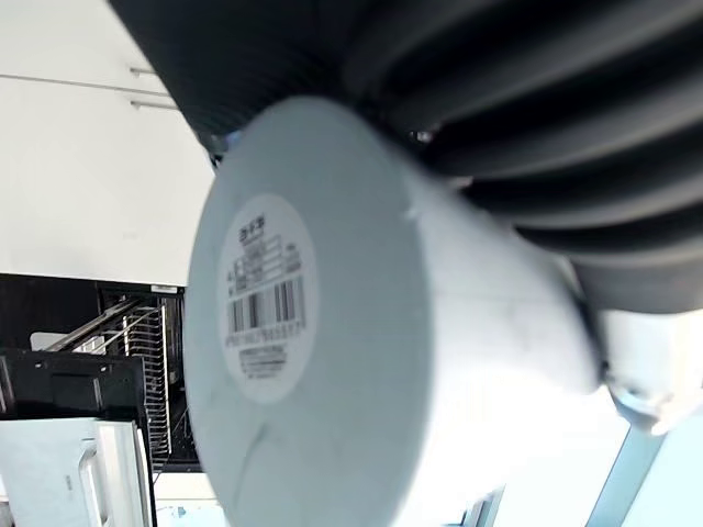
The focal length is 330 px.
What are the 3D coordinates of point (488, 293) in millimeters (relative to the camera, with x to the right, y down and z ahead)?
(21, 4, 54)

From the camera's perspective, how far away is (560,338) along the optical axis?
2.50 inches

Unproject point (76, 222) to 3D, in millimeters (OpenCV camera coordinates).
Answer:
(-617, -107, 715)

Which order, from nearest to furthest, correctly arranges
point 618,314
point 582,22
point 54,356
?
point 582,22 < point 618,314 < point 54,356

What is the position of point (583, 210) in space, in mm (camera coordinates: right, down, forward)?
(34, -9, 51)

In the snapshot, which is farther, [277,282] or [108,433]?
[108,433]

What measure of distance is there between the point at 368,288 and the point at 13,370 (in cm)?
64.9

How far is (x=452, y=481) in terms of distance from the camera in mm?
51

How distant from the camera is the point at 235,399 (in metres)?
0.078

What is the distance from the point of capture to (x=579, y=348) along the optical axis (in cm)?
6.7

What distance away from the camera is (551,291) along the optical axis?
64 mm

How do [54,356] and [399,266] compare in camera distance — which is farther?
[54,356]

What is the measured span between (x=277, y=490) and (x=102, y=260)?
35.06 inches

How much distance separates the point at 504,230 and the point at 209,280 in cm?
7.4

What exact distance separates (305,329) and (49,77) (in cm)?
89.9

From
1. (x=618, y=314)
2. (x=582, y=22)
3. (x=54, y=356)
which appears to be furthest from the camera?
(x=54, y=356)

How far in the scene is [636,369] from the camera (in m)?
0.066

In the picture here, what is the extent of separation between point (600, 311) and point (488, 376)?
3.1cm

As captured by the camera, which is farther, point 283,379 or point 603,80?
point 283,379

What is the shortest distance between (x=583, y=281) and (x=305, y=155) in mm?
59

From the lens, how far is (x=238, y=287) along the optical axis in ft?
0.258

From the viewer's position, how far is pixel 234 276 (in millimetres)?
81

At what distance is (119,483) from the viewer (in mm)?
507
